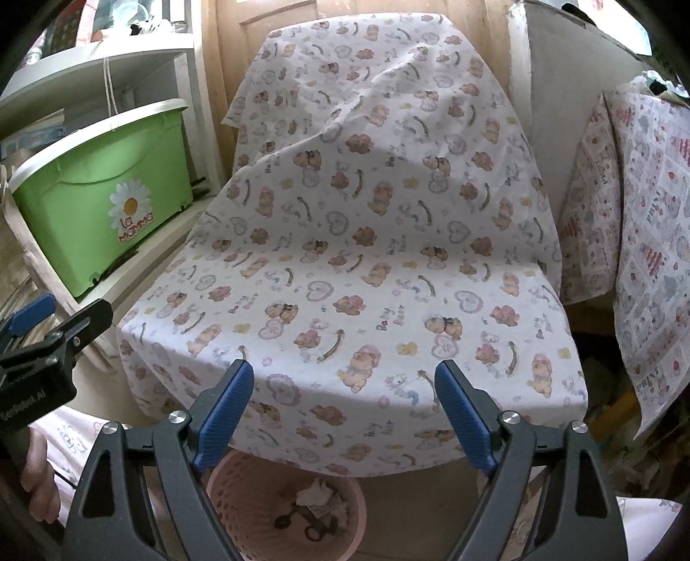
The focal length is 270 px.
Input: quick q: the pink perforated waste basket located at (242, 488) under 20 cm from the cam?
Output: no
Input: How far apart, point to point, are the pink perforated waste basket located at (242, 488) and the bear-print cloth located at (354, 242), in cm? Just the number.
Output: 45.6
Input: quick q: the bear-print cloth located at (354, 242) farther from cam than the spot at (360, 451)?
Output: yes
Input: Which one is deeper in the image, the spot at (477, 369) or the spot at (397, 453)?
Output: spot at (397, 453)
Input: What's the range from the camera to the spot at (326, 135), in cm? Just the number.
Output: 29.4
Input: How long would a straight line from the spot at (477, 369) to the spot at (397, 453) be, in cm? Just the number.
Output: 12.2
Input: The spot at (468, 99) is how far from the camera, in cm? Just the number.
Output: 28.5
